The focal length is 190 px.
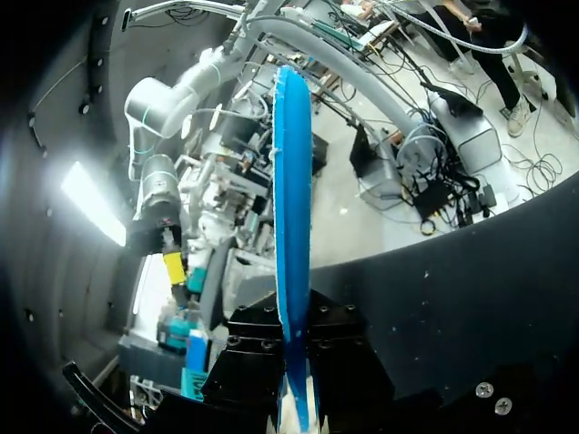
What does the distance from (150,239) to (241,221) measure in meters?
3.396

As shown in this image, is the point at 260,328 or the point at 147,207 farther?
the point at 147,207

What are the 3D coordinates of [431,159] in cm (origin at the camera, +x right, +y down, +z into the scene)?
(68.9, -28.8, 72.7)

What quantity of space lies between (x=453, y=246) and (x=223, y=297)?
1306 millimetres

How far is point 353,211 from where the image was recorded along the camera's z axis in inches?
55.44

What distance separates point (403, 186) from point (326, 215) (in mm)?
962

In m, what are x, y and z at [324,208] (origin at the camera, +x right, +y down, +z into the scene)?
(0.331, -0.078, 1.803)

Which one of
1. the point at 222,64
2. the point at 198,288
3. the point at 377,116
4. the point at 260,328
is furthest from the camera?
the point at 198,288

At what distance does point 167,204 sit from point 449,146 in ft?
3.477

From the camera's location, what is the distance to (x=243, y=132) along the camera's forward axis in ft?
6.607

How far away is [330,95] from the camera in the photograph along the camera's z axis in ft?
1.849

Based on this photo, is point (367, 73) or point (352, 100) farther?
point (352, 100)

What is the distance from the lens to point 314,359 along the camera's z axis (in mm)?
59

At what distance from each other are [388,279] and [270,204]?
230.3cm

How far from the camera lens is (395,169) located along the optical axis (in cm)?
81.9

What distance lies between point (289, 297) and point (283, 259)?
17 millimetres

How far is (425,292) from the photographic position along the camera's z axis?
14.3 centimetres

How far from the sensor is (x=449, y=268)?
0.130 metres

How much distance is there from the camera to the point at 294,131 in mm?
61

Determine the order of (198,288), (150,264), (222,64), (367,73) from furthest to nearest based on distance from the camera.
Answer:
1. (150,264)
2. (198,288)
3. (367,73)
4. (222,64)

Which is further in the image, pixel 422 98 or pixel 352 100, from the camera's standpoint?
pixel 352 100

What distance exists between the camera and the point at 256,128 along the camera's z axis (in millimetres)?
2008

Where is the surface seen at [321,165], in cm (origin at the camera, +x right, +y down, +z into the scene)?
(37.4, -60.7, 217.3)
